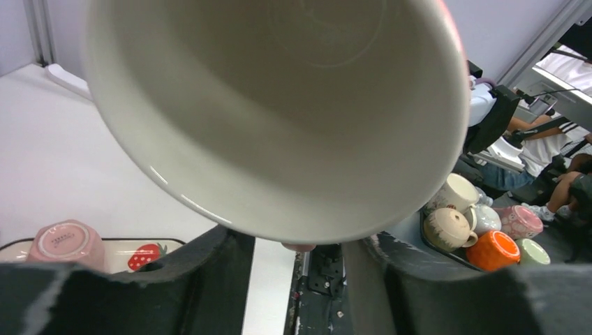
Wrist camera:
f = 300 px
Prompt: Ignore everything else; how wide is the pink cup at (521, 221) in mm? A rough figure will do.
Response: 99 millimeters

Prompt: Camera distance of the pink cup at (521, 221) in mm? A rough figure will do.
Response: 768 millimeters

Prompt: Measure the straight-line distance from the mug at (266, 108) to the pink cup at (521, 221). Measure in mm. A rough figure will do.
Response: 889 millimeters

